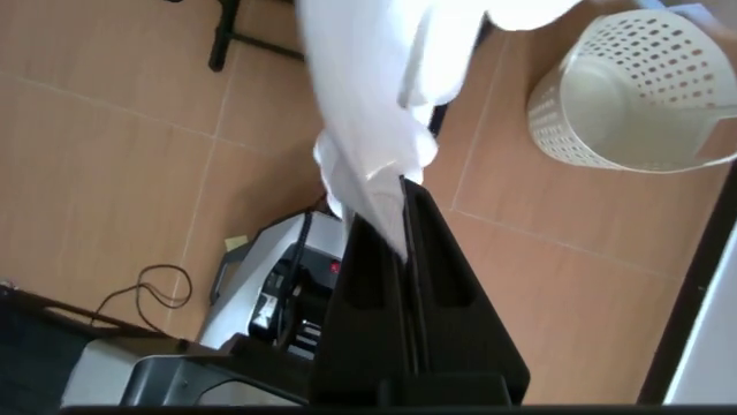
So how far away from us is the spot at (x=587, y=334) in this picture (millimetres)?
Roughly 1348 millimetres.
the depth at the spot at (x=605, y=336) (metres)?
The camera is 1.348 metres from the spot at (x=605, y=336).
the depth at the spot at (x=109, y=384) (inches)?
The camera is 14.8 inches from the spot at (x=109, y=384).
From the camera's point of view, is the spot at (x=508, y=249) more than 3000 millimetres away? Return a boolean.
False
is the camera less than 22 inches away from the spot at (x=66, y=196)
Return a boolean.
False
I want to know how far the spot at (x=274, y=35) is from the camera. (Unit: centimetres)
Roughly 127.6 centimetres from the viewpoint.
